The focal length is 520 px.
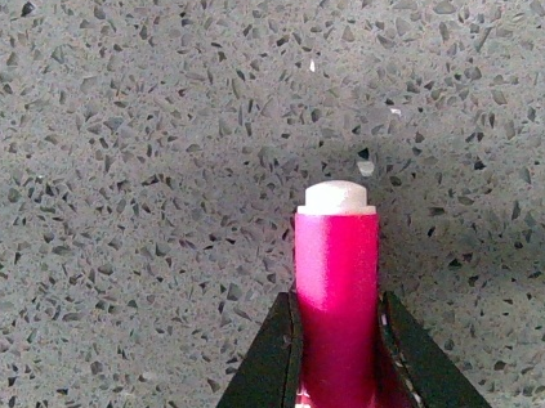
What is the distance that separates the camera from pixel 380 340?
8.5 cm

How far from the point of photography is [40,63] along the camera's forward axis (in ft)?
0.371

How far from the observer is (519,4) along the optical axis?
0.330ft

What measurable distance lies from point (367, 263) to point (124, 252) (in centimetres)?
5.3

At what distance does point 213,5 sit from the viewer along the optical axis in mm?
108

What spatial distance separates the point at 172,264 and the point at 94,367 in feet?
0.094

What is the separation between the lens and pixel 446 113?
0.102 meters

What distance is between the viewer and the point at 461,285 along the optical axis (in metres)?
0.103

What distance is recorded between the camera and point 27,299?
0.114 metres

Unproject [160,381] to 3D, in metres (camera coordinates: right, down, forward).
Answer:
(-0.024, 0.038, 0.110)

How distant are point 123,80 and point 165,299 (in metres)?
0.048

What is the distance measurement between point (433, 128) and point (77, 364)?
0.298 feet

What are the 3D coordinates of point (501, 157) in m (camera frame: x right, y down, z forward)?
(0.046, -0.009, 0.101)

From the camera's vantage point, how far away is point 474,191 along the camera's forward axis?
0.102 meters

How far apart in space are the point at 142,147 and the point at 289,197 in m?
0.033

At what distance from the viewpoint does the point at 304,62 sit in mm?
106

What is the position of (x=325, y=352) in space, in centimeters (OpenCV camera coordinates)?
(0.9, 2.6, 9.0)

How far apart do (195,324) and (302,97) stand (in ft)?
0.173
